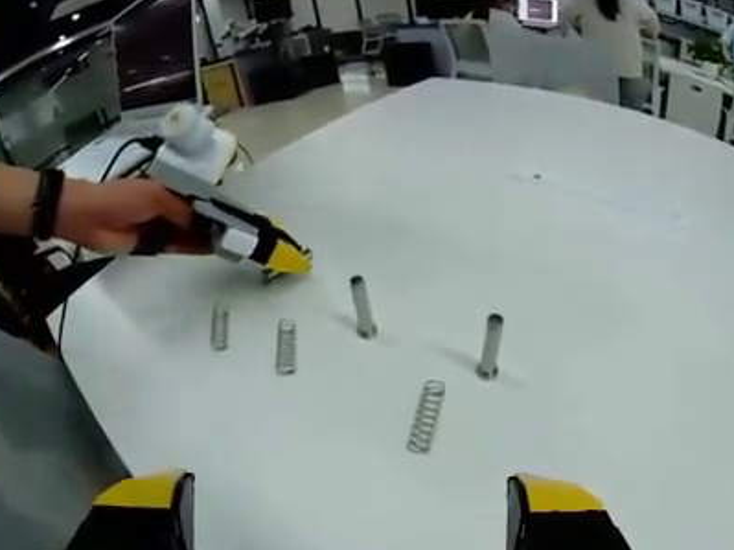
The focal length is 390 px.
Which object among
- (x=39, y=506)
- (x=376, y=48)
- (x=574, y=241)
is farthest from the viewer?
(x=376, y=48)

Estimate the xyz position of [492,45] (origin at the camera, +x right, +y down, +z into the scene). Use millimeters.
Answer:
(434, -792, 1121)

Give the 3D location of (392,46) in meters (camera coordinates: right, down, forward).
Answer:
(0.354, -2.818, 4.218)

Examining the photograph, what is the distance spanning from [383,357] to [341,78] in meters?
5.47

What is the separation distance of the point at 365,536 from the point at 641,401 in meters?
0.23

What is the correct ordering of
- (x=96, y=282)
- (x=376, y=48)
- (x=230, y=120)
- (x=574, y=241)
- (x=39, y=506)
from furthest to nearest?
1. (x=376, y=48)
2. (x=230, y=120)
3. (x=96, y=282)
4. (x=574, y=241)
5. (x=39, y=506)

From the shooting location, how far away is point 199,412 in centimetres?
28.7

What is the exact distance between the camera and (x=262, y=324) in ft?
1.18

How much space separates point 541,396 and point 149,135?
612 mm

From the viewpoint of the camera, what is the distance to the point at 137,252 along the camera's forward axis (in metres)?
0.32

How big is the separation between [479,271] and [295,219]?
0.830 ft

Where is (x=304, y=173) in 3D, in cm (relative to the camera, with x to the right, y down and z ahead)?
(-10.1, -16.9, 62.6)

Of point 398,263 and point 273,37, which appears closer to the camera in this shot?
point 398,263

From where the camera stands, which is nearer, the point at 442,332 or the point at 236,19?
the point at 442,332

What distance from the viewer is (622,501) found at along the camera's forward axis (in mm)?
182

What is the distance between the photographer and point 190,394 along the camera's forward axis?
0.30 meters

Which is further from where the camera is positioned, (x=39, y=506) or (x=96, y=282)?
(x=96, y=282)

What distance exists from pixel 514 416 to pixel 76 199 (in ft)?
1.28

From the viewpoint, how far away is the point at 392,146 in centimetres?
66.7

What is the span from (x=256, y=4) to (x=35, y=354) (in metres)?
5.52

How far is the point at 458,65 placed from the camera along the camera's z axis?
2425mm

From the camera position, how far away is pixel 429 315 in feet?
1.11

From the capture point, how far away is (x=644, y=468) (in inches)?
7.66
